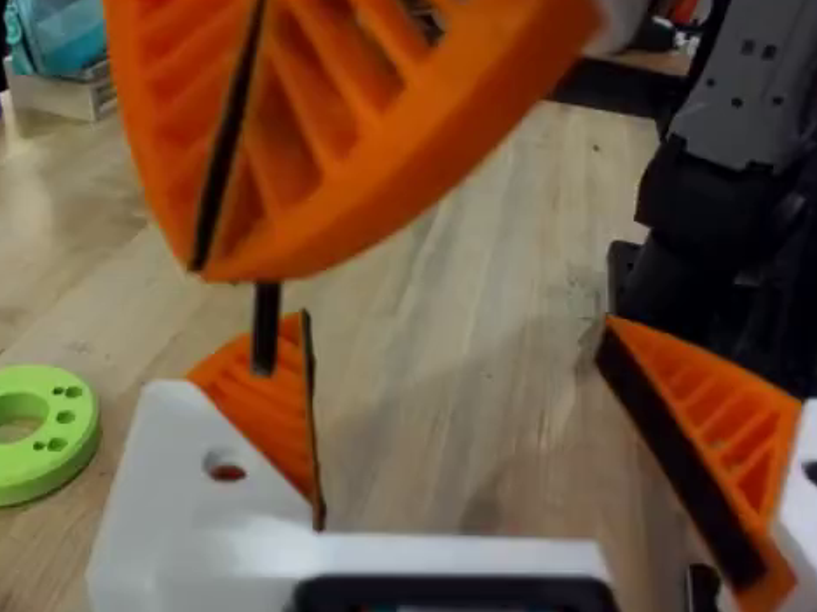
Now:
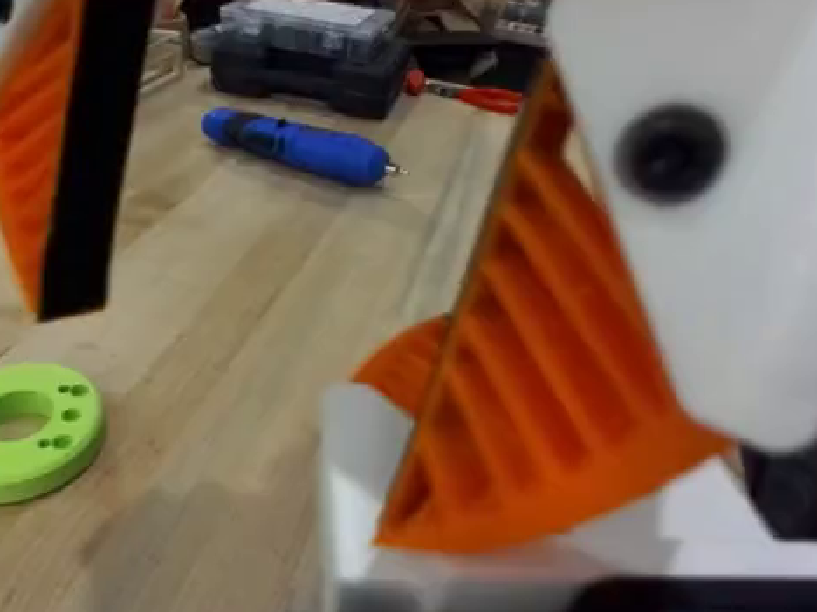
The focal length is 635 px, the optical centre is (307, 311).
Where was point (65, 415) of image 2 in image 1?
[60, 417]
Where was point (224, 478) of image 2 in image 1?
hidden
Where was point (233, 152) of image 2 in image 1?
hidden
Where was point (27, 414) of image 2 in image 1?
[21, 416]
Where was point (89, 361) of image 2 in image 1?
[84, 363]
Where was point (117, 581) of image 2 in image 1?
hidden
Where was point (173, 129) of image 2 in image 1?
hidden
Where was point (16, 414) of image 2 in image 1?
[11, 416]
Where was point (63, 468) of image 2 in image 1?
[58, 470]
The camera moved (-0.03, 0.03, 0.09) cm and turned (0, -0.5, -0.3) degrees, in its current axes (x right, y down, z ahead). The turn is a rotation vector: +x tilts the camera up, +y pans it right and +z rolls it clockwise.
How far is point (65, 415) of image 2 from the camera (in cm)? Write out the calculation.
In image 1: (60, 417)
Lens distortion: small
Without the rotation = (60, 417) rotated by (0, 0.5, 0.3) degrees = (66, 415)
Disparity in x = 66 - 65 = 1 px, too small to triangulate
Depth ≈ 34.8 cm
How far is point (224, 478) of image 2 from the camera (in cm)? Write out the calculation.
In image 1: hidden, so can't triangulate
Depth ≈ 34.5 cm
